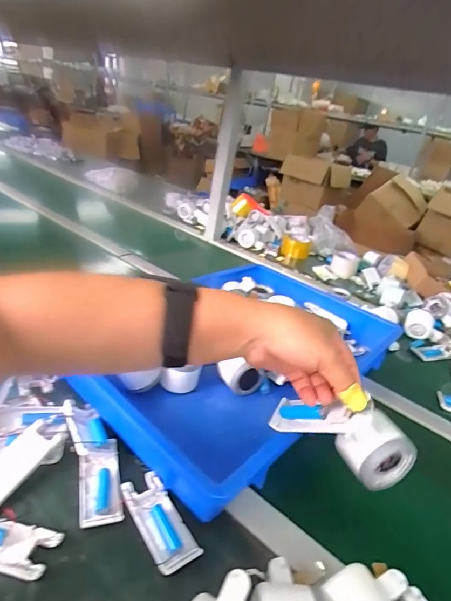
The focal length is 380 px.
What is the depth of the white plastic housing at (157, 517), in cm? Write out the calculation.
Endpoints: (126, 481), (180, 569)
Physical size ~ 10.7 cm
Size in the image = sqrt((180 - 126)**2 + (569 - 481)**2) = 103 px
Distance from the camera = focal length * physical size / size in the image = 380 * 10.7 / 103 = 39.5 cm
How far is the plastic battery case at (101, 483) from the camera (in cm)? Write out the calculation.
Endpoints: (94, 442), (102, 525)
Physical size ~ 9.3 cm
Size in the image = sqrt((102 - 94)**2 + (525 - 442)**2) = 83 px
Distance from the camera = focal length * physical size / size in the image = 380 * 9.3 / 83 = 42.6 cm
